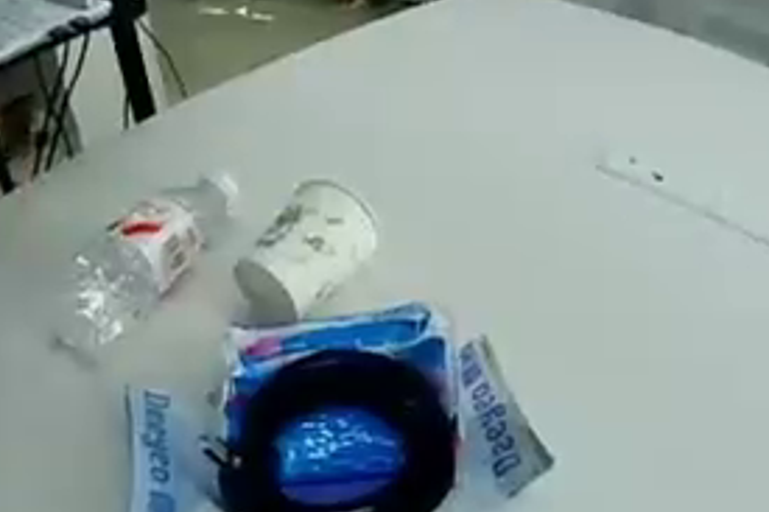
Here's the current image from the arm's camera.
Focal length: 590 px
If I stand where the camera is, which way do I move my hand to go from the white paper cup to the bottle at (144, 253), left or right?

left

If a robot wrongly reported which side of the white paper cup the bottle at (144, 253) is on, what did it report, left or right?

right

